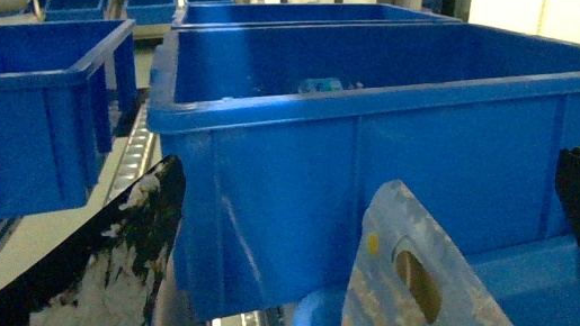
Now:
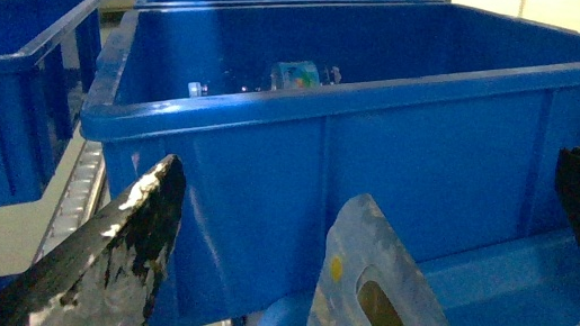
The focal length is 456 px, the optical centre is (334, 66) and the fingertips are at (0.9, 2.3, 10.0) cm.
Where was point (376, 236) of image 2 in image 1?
[408, 212]
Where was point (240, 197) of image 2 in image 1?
[279, 191]
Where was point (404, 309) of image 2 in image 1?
[435, 268]
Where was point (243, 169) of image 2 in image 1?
[284, 164]
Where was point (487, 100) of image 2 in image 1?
[503, 104]
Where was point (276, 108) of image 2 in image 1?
[314, 107]
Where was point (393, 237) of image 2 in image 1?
[424, 212]
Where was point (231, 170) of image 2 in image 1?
[273, 164]
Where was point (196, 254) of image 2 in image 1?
[233, 247]
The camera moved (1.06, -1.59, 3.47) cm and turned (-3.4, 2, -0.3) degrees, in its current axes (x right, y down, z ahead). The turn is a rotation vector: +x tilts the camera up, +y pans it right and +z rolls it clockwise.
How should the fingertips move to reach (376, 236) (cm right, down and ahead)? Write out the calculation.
Same point in image 1: (408, 212)
Lens distortion: small
Corrected for the turn = (408, 212) rotated by (3.4, -2, 0.3) degrees = (390, 182)
Parallax in y = 182 - 236 = -54 px
Pixels from centre = 182 - 66 = 116 px
Depth = (focal length · move down - pixels from centre · move ahead) / parallax = (456 · (-1.59) - 116 · 3.47) / (-54) = (-725.04 - 402.52) / (-54) = -1127.56 / (-54) = 20.9 cm
Right of the camera = (x - centre x) · depth / focal length = (376 - 334) · 20.9 / 456 = 1.9 cm
Down from the camera = (y - centre y) · depth / focal length = (236 - 66) · 20.9 / 456 = 7.8 cm
From the fingertips = (right, down, depth) - fingertips = (1.9, 7.8, 20.9) - (0.9, 2.3, 10.0) = (1.0, 5.5, 10.9) cm
Between the fingers? no
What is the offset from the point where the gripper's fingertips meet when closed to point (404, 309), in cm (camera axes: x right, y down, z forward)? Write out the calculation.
Same point in image 1: (435, 268)
Lens distortion: small
Corrected for the turn = (435, 268) rotated by (3.4, -2, 0.3) degrees = (415, 236)
Parallax in y = 236 - 309 = -73 px
Pixels from centre = 236 - 66 = 170 px
Depth = (focal length · move down - pixels from centre · move ahead) / parallax = (456 · (-1.59) - 170 · 3.47) / (-73) = (-725.04 - 589.9) / (-73) = -1314.94 / (-73) = 18.0 cm
Right of the camera ≈ 2.8 cm
Down from the camera ≈ 9.7 cm
From the fingertips = (right, down, depth) - fingertips = (2.8, 9.7, 18.0) - (0.9, 2.3, 10.0) = (1.9, 7.4, 8.0) cm
Between the fingers? no
